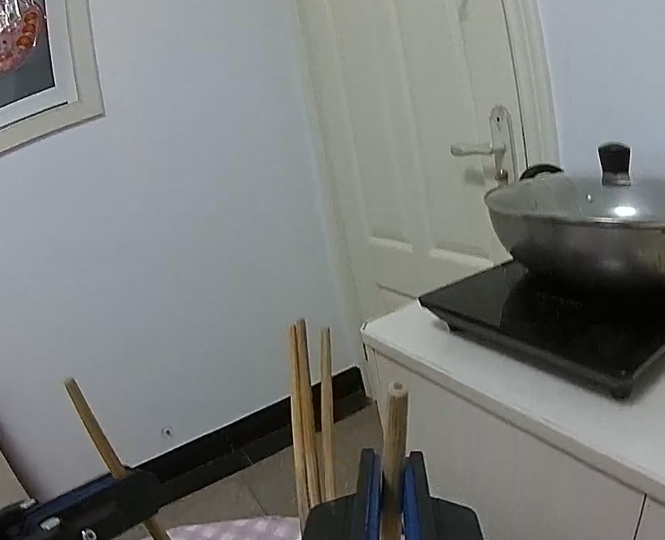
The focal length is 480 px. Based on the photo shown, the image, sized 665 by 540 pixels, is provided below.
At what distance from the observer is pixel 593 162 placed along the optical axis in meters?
0.738

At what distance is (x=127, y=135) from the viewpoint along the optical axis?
138.3 cm

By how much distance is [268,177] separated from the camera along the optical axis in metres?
1.609

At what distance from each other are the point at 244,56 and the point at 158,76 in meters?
0.297

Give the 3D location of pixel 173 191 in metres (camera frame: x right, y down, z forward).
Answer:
(-0.513, -0.262, 1.479)

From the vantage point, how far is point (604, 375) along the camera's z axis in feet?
1.100

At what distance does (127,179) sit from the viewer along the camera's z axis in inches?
55.36

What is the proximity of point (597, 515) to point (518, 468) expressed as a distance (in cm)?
9.3

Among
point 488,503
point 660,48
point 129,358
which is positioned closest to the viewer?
point 488,503

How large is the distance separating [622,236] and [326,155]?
51.87 inches

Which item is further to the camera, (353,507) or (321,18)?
(321,18)

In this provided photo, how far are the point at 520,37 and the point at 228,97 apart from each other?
1004 mm

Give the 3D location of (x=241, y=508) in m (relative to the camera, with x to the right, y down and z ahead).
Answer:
(-0.308, 0.747, 1.374)

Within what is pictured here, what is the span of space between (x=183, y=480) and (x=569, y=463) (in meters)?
1.571

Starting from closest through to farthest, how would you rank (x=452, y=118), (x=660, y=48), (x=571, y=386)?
(x=571, y=386), (x=660, y=48), (x=452, y=118)

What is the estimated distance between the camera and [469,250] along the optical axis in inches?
44.02

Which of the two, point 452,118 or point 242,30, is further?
point 242,30

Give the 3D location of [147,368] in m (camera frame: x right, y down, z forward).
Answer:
(-0.635, 0.314, 1.518)

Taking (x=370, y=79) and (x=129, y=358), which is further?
(x=129, y=358)

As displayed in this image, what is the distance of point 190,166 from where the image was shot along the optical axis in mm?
1491

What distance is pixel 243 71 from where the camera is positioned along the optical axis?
4.938ft

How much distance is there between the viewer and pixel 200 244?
1.545 m

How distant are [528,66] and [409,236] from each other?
2.102 feet
